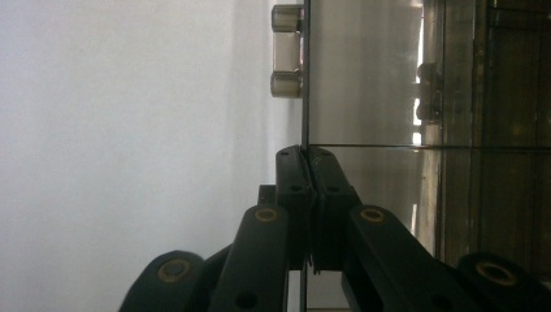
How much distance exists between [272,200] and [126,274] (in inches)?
4.01

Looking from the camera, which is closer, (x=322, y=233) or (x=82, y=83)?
(x=322, y=233)

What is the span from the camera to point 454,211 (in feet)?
0.504

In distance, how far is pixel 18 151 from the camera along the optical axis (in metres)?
0.132

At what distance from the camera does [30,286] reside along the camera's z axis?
0.440 feet

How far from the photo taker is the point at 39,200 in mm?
134

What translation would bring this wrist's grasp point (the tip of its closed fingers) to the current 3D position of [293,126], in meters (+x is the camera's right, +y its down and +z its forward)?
(0.001, -0.024, 0.036)

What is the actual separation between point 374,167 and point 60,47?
16.9 centimetres

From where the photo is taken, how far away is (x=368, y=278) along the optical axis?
70 mm

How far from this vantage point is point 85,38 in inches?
5.30

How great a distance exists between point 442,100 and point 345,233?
0.387 feet

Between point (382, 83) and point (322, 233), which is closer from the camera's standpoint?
point (322, 233)

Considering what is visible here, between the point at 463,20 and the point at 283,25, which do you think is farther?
the point at 463,20

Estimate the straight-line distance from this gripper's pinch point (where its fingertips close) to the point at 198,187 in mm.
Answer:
57

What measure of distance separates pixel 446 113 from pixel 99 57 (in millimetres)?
180

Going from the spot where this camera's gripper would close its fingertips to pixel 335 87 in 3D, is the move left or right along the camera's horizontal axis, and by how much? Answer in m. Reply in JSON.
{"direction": "right", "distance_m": 0.024}

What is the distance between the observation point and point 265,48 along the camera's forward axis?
0.477 feet

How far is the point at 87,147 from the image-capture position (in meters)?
0.136

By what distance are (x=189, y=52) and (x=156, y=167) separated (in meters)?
0.059

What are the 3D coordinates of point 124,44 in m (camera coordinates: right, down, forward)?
(-0.073, -0.055, 0.137)

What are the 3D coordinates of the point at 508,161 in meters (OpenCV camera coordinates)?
(0.127, 0.003, 0.152)

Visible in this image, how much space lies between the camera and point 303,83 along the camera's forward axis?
0.297 ft

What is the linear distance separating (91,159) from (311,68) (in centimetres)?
11.9

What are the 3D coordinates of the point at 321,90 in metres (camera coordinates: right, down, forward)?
(0.025, -0.035, 0.150)

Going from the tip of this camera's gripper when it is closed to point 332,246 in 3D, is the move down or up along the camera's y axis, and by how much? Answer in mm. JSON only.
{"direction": "down", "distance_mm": 17}
